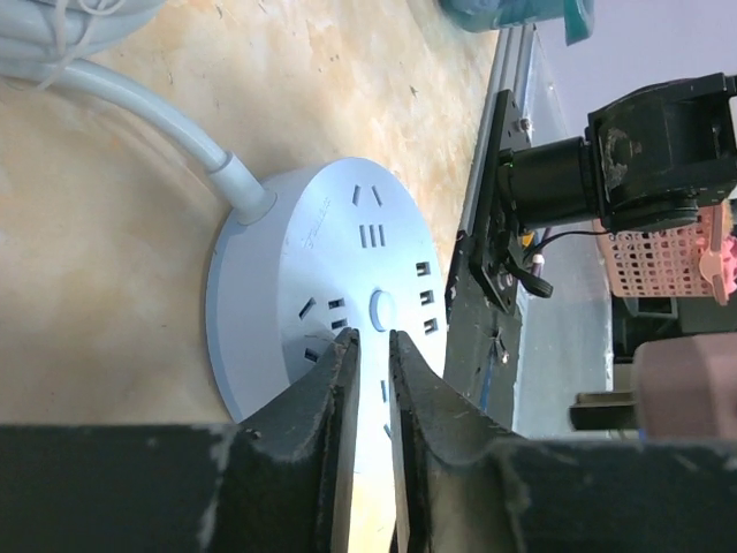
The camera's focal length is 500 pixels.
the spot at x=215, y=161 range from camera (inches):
5.3
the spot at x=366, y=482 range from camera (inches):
8.1
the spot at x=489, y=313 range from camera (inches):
13.5
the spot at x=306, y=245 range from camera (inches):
5.7
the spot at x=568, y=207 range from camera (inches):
13.8
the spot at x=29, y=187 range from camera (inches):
4.3
